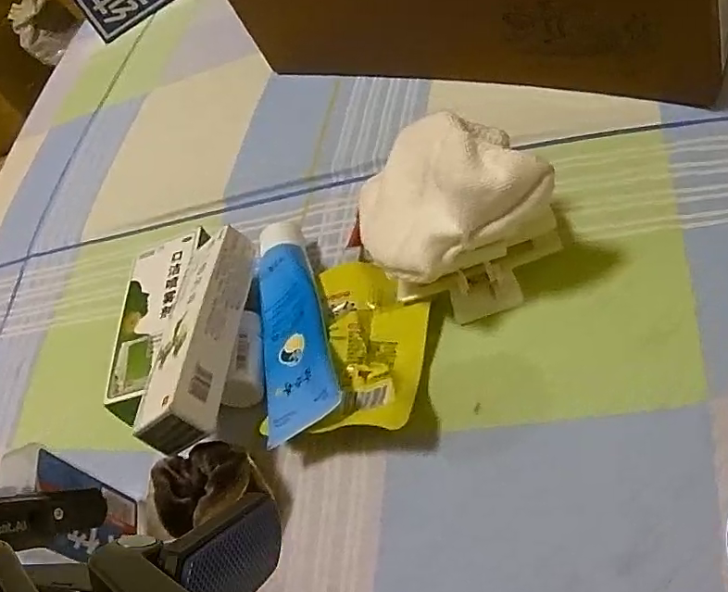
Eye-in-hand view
Depth of the point at (260, 21) from the viewer, in centimeters?
~48.8 cm.
am i right that the point at (427, 479) is further from camera than the point at (592, 58)
Write 1 for yes and 0 for no.
0
Pick the farther one: the point at (649, 407) or the point at (465, 291).
The point at (465, 291).
What's the z-distance of the point at (458, 463) from the camera, in centimeters?
~30.5 cm.
Measure how far the point at (592, 58) and the point at (427, 479) are from each other. Report lengths in centimeters.
~25.1 cm.
